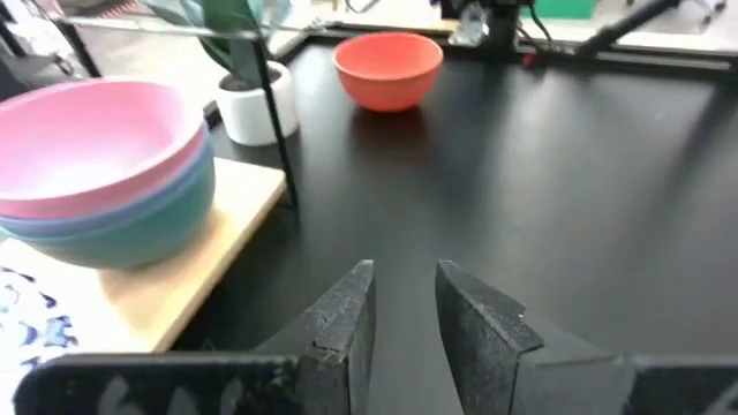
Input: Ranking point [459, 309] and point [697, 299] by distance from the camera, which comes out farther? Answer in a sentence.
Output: Looking at point [459, 309] and point [697, 299], the one further back is point [697, 299].
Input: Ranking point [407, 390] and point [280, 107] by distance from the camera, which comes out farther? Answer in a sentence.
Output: Looking at point [407, 390] and point [280, 107], the one further back is point [280, 107].
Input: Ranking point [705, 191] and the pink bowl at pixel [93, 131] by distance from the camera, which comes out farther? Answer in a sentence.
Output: Looking at point [705, 191] and the pink bowl at pixel [93, 131], the one further back is point [705, 191].
